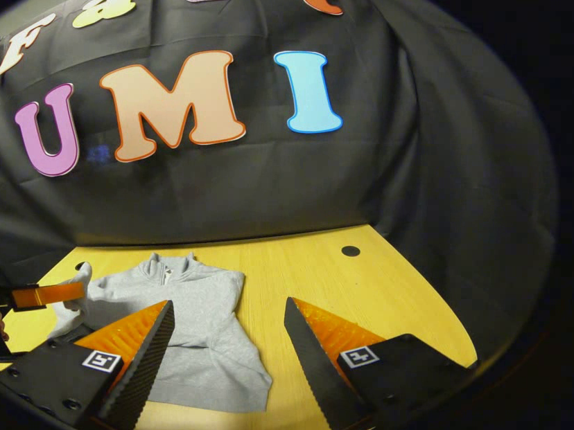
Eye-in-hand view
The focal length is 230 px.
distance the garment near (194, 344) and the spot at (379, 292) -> 40.5 cm
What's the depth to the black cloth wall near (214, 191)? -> 59.4 cm
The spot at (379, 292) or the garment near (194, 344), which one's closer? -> The garment near (194, 344)
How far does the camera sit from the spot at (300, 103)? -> 60.0 cm
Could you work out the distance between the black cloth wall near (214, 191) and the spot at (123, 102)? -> 40.1 cm
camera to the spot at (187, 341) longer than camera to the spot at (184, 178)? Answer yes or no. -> No
